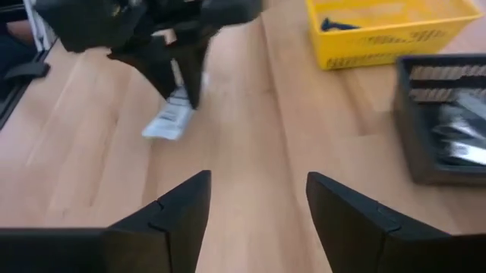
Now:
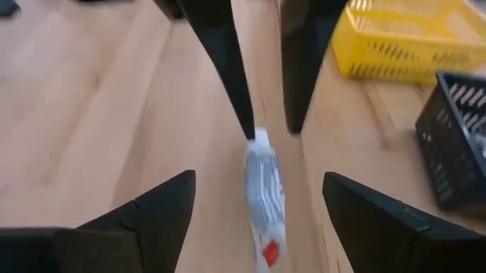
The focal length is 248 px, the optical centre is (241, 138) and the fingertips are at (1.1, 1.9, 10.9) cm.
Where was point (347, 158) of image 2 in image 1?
[327, 147]
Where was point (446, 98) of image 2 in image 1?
[404, 83]
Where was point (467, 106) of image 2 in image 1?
[436, 83]
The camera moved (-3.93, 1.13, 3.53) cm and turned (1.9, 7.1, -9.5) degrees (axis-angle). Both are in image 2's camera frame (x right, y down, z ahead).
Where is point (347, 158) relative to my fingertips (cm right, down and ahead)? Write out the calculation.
Match in image 1: (327, 147)
Lens distortion: small
Without the rotation = (327, 147) rotated by (-1.9, -7.1, 9.5) degrees = (291, 166)
Shift in x = 291 - 347 = -56 px
Pixels from centre = 291 - 241 = 50 px
Depth = (focal length * move right - pixels from centre * move ahead) / shift = (248 * (-3.93) - 50 * 3.53) / (-56) = (-974.64 - 176.5) / (-56) = -1151.14 / (-56) = 20.6 cm
Right of the camera = (x - centre x) * depth / focal length = (347 - 241) * 20.6 / 248 = 8.8 cm
Down from the camera = (y - centre y) * depth / focal length = (158 - 138) * 20.6 / 248 = 1.7 cm
Offset = (right, down, depth) - fingertips = (8.8, 1.7, 20.6) - (1.1, 1.9, 10.9) = (7.7, -0.2, 9.7) cm
If I closed now, would that point be between the fingertips? no
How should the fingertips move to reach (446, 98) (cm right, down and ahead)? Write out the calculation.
Match in image 1: (404, 83)
Lens distortion: small
Without the rotation = (404, 83) rotated by (-1.9, -7.1, 9.5) degrees = (368, 118)
Shift in x = 368 - 446 = -78 px
Pixels from centre = 368 - 241 = 127 px
Depth = (focal length * move right - pixels from centre * move ahead) / shift = (248 * (-3.93) - 127 * 3.53) / (-78) = (-974.64 - 448.31) / (-78) = -1422.95 / (-78) = 18.2 cm
Right of the camera ≈ 15.3 cm
Down from the camera ≈ -3.0 cm
Offset = (right, down, depth) - fingertips = (15.3, -3.0, 18.2) - (1.1, 1.9, 10.9) = (14.2, -4.9, 7.3) cm
If I closed now, would that point be between the fingertips? no
